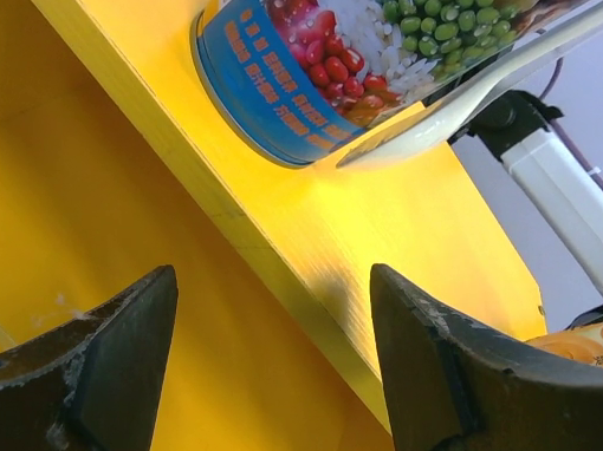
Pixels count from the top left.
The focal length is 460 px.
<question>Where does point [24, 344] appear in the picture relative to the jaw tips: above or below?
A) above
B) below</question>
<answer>B)</answer>
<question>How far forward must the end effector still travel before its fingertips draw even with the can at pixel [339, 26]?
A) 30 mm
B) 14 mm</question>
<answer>A)</answer>
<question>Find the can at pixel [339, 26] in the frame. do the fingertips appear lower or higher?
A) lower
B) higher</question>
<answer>A)</answer>
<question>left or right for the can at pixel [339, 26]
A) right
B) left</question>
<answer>A)</answer>
